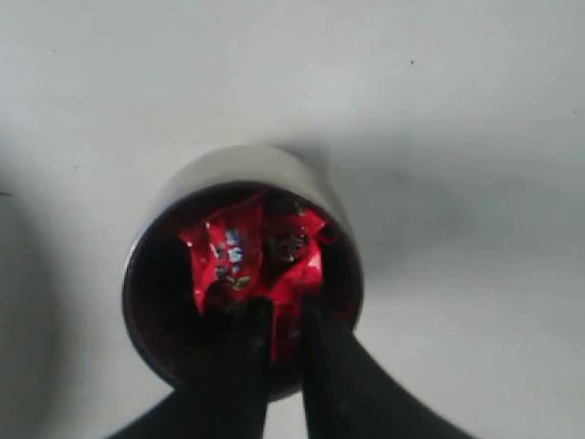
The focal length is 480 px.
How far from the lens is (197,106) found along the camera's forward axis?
19.3cm

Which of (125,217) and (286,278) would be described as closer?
(286,278)

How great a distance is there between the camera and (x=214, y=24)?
7.33 inches

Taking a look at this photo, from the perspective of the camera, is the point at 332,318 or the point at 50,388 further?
the point at 50,388

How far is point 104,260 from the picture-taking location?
20.7cm

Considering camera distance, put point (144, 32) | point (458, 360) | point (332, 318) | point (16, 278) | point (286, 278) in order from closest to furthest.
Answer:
1. point (332, 318)
2. point (286, 278)
3. point (144, 32)
4. point (16, 278)
5. point (458, 360)

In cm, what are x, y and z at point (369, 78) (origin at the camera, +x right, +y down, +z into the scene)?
(3.2, -5.8, 19.6)

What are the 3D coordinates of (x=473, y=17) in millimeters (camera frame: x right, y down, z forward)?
(73, -82, 193)

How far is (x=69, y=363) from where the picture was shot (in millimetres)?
219

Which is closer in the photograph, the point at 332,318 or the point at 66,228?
the point at 332,318

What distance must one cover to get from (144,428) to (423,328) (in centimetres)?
18.3

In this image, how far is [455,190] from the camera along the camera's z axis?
21.0 centimetres

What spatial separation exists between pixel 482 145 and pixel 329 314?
0.445ft

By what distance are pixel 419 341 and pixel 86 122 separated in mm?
176

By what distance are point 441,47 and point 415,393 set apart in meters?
0.160

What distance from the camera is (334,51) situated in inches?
7.55

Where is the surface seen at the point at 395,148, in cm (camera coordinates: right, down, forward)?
(4.4, -3.0, 20.4)

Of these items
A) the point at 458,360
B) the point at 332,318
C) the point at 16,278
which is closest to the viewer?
the point at 332,318

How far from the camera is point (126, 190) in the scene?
20.0cm

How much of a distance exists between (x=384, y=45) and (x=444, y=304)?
0.392ft

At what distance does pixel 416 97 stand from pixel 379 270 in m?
0.078

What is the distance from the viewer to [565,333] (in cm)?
23.3

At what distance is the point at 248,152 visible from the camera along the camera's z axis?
16.8cm
